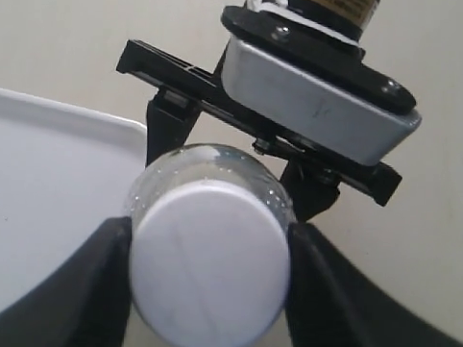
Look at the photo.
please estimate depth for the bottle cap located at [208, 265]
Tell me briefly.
The bottle cap located at [208, 265] lies at roughly 9.9cm from the camera.
